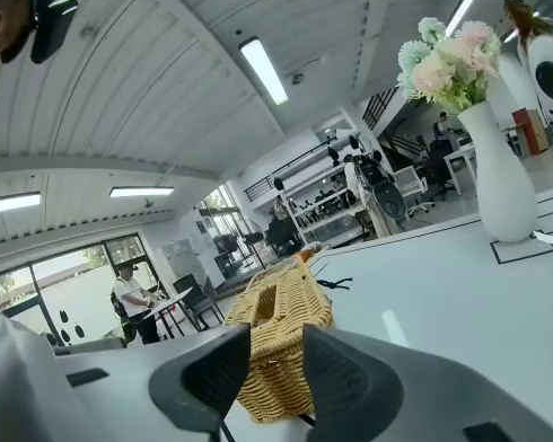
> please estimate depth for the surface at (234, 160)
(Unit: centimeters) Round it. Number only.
408
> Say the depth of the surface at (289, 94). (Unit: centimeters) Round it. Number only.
265
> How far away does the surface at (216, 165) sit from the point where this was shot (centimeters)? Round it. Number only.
382
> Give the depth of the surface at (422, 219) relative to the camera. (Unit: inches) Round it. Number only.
95
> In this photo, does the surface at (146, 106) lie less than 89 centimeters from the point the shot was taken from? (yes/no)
No.
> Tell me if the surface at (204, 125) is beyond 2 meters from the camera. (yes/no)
Yes.
